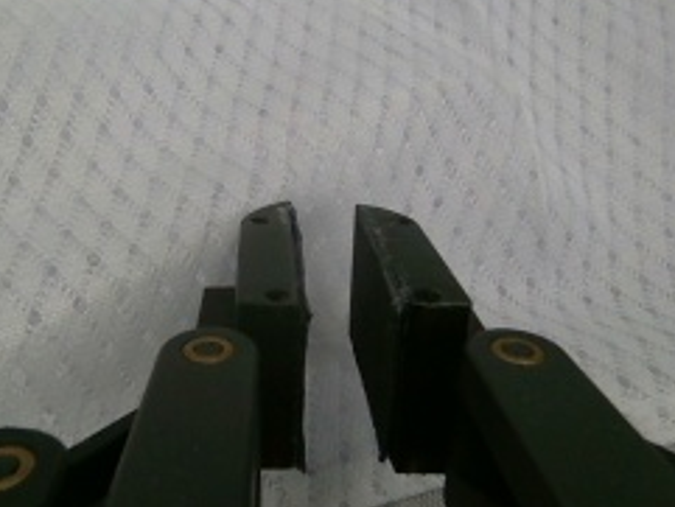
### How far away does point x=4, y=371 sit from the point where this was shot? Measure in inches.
3 in.

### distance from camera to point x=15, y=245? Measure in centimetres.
9 cm.

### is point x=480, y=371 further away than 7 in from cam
No.

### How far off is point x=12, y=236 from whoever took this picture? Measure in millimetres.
94 mm.

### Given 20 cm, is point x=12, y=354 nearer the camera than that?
Yes.

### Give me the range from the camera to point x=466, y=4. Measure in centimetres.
17 cm.

